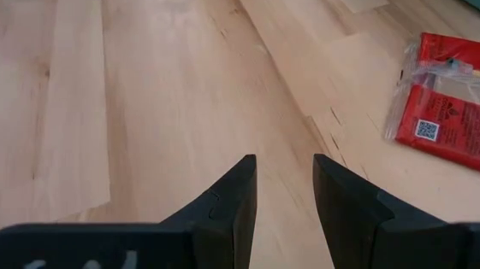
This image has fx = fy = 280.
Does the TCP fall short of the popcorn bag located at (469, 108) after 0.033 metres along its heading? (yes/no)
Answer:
yes
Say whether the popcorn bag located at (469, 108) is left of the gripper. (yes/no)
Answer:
no
